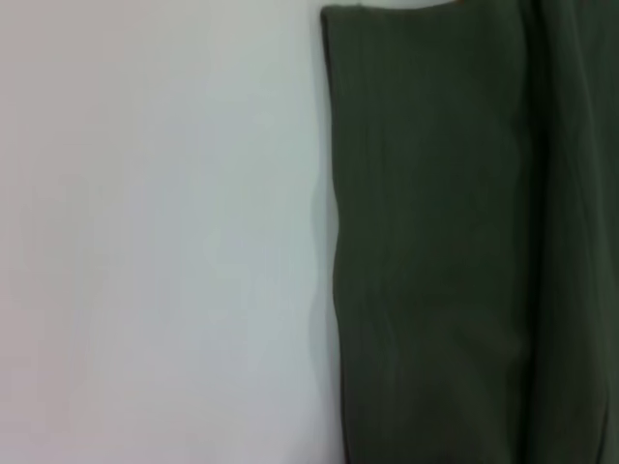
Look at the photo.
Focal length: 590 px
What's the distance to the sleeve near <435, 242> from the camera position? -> 0.210 m
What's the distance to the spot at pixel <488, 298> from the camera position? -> 0.215 m
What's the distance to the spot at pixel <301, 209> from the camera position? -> 0.194 m
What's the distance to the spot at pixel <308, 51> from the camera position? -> 0.202 m
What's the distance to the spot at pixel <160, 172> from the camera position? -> 0.178 m
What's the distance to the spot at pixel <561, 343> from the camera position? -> 0.213 m
